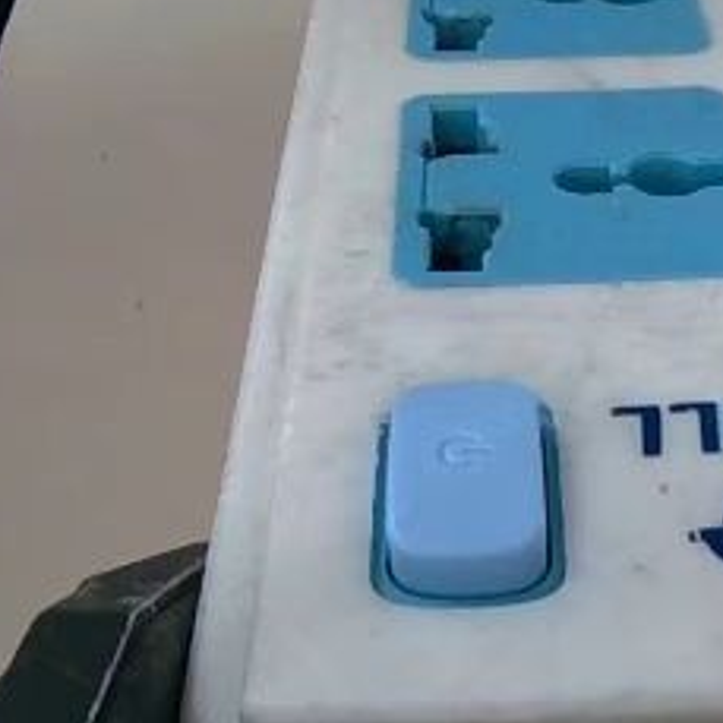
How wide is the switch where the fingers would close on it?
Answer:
approximately 0.012 m
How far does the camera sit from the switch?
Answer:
approximately 0.081 m
